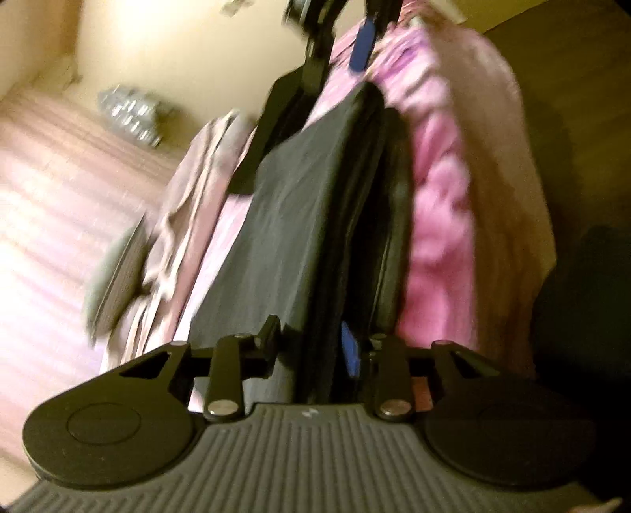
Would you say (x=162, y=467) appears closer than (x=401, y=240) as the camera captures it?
Yes

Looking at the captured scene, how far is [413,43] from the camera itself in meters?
0.28

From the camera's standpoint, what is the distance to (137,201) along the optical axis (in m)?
1.78

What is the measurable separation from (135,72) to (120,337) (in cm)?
185.6

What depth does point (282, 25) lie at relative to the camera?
1181 mm

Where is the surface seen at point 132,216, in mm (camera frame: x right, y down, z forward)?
(-1227, -280, 1741)

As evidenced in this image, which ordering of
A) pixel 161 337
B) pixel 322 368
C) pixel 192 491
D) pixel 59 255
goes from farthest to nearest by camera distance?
pixel 59 255 → pixel 161 337 → pixel 322 368 → pixel 192 491

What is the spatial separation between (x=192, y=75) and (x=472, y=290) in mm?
2024

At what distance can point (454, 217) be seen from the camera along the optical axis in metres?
0.16

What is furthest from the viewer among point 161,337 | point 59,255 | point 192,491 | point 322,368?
point 59,255

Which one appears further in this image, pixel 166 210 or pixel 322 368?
pixel 166 210

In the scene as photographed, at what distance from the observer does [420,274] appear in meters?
0.16

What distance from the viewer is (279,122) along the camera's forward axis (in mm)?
531

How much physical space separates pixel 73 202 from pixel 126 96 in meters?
0.86

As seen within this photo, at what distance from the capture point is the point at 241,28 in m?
1.21

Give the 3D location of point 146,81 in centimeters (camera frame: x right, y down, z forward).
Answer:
(-116.5, -124.3, 156.3)

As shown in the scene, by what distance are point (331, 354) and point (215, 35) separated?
1804 millimetres

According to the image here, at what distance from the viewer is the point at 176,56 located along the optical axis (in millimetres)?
1394

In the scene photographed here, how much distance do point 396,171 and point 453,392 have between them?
168 mm

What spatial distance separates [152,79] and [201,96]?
0.41 metres

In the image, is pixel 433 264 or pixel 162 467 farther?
pixel 433 264

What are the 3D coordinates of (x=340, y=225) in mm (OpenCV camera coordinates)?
(17, -18, 171)

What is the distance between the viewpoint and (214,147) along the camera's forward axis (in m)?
0.97
